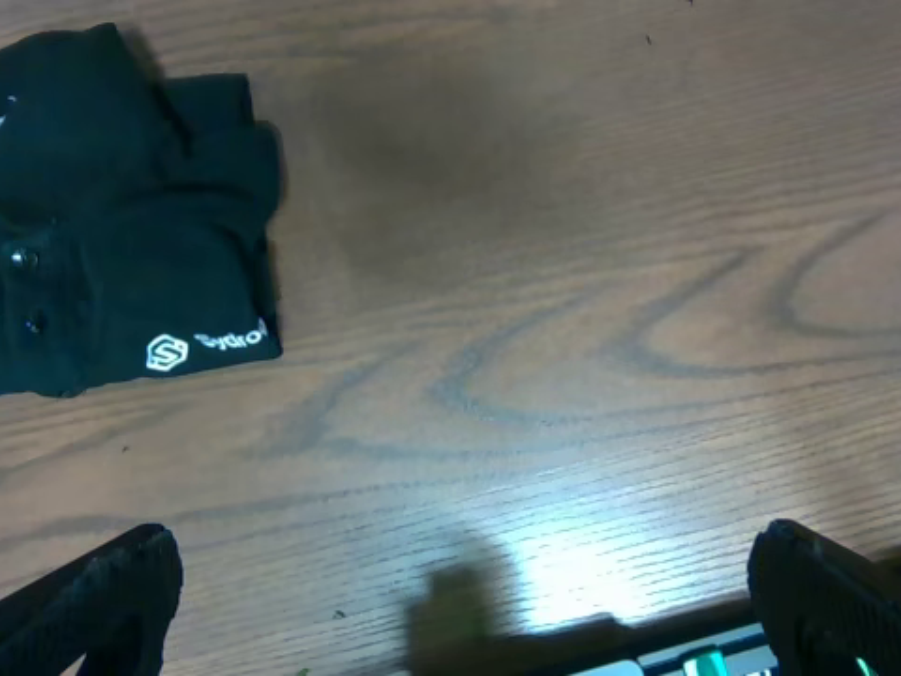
to point at the black fabric located at 74,181 how must the gripper move in left right and up down
Left: 8.5 inches, then up: 0.2 inches.
Question for the scene: gripper goes 20 inches ahead in its facing direction — is the black fabric located at 74,181 still beyond it? Write 1 for yes and 0 for no.
0
